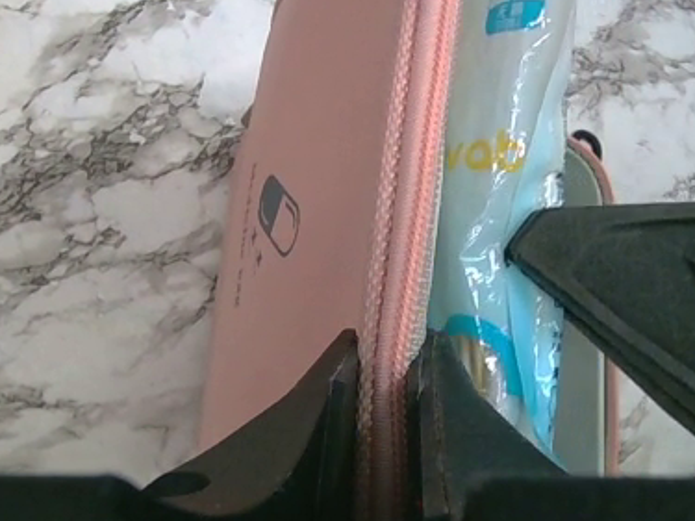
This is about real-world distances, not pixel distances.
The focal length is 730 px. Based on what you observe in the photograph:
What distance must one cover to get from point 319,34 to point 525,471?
0.145 meters

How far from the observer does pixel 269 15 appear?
1.529ft

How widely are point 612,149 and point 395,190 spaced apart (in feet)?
1.674

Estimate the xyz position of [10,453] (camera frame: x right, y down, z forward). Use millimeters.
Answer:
(-159, 91, 361)

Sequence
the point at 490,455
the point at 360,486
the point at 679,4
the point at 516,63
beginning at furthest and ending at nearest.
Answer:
the point at 679,4 > the point at 516,63 > the point at 360,486 > the point at 490,455

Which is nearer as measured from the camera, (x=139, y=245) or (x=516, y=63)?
(x=516, y=63)

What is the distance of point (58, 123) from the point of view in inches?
15.71

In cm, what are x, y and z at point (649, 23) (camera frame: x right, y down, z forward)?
(27.6, -21.8, 63.8)

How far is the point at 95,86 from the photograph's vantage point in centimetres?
41.1

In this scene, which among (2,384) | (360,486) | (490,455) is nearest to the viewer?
(490,455)

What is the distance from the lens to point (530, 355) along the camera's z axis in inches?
5.70

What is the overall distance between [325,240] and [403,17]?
51 mm

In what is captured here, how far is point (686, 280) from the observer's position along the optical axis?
14.2cm

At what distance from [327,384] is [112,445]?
0.994ft

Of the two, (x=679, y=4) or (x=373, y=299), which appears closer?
(x=373, y=299)

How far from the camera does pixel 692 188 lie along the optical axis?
621mm

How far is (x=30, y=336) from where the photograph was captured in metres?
0.374

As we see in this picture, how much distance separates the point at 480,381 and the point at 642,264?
1.60 inches

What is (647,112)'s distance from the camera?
0.612m

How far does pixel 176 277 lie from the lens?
41.0 cm

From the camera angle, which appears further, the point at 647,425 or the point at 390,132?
the point at 647,425

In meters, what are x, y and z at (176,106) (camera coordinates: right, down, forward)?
(-0.097, -0.088, 0.429)

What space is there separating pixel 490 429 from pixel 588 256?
6.4 centimetres
